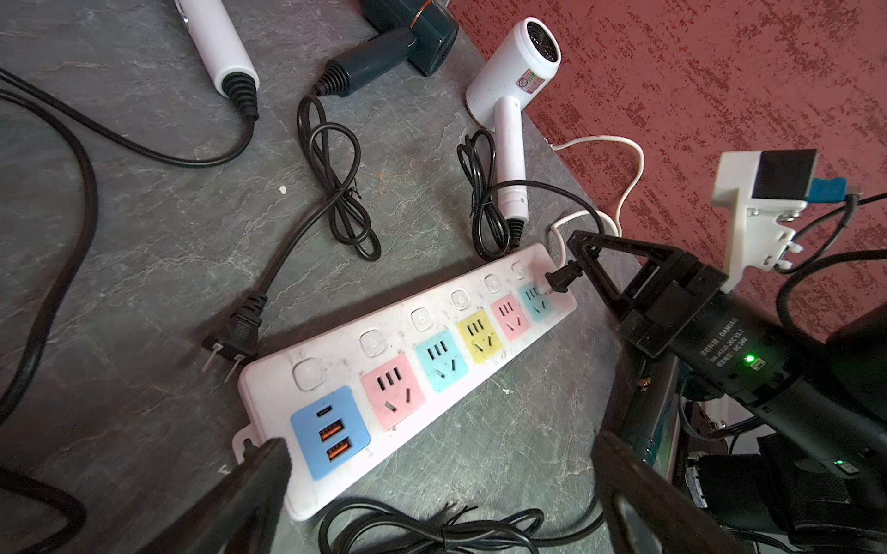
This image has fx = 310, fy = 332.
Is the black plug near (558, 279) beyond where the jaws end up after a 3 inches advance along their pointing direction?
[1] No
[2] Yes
2
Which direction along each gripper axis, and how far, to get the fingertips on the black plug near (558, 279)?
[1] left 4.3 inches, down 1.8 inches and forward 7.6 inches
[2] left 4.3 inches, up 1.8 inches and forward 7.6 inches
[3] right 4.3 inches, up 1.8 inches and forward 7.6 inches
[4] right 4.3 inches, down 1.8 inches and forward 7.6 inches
4
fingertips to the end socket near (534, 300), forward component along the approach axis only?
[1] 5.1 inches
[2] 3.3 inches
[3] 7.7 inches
3
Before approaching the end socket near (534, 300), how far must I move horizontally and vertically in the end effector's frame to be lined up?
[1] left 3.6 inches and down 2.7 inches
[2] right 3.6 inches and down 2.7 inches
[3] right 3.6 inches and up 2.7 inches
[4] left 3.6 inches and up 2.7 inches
2
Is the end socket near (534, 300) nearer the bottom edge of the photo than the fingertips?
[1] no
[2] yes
1
